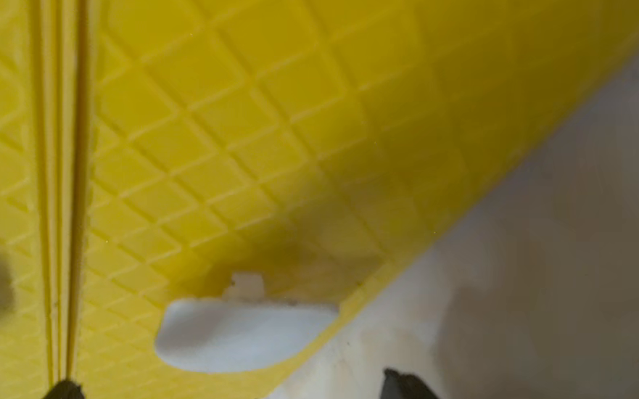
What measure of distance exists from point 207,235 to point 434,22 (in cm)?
4.9

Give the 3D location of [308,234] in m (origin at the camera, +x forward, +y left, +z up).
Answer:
(0.094, 0.003, -0.006)

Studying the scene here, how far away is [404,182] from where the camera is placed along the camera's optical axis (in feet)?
0.282

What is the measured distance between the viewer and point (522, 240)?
0.308ft

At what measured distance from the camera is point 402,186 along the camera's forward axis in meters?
0.087

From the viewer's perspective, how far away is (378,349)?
0.133 m

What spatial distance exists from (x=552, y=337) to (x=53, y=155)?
8.1cm

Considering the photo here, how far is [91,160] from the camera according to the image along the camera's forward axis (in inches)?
2.43

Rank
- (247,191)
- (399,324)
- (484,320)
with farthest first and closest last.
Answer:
(399,324) > (484,320) > (247,191)

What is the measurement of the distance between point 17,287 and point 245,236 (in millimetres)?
44

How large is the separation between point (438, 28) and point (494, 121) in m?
0.024

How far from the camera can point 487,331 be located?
102 millimetres

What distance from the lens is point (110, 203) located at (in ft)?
0.233

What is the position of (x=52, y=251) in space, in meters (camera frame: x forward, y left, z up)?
(0.078, 0.045, -0.008)

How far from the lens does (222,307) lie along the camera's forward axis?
0.093 meters

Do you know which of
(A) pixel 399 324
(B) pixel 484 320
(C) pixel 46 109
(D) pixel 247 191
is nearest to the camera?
(C) pixel 46 109

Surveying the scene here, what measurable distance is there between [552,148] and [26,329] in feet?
0.353

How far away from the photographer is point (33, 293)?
8.9cm

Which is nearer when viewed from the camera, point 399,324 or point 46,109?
point 46,109

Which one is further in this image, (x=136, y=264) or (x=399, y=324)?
(x=399, y=324)

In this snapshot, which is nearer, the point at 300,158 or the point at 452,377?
the point at 300,158

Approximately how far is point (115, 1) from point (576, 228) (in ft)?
0.245

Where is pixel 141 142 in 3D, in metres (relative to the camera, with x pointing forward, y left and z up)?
(0.061, 0.024, 0.007)
